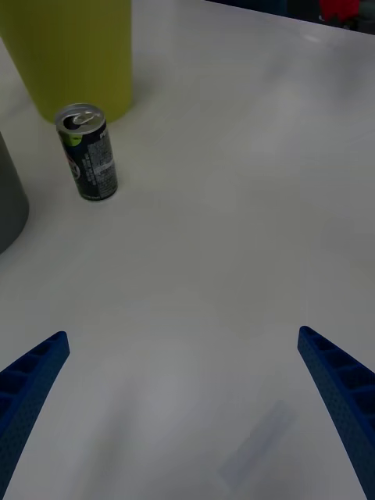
To fit around the can at (85, 137), the fingers should spread 1.9in.
The actual length of the can at (85, 137) is close to 4.3in.
